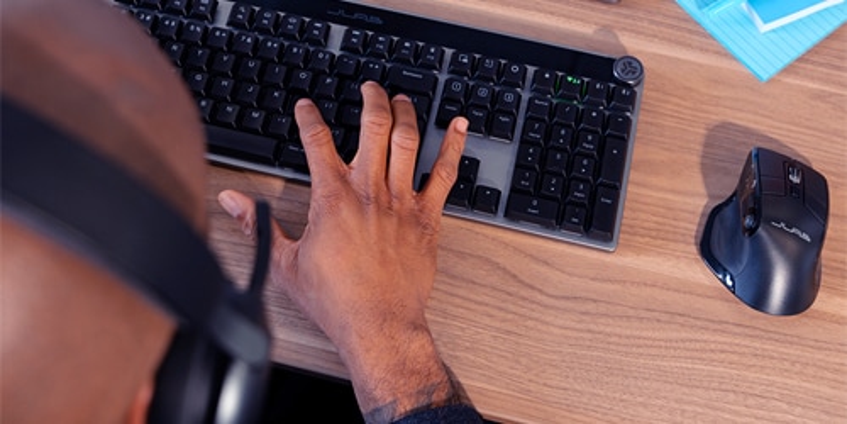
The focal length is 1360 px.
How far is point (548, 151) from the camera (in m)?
0.997
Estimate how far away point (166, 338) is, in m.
0.694
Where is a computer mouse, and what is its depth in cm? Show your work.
Position in the image: (769, 234)
Opposite edges: (761, 311), (778, 153)
Apparent span = √((778 - 761)² + (311 - 153)²) = 159 px
Physical span ≈ 11.2 cm
Depth = focal length · physical span / apparent span = 1360 · 11.2 / 159 = 95.8 cm
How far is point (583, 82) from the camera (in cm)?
102.4
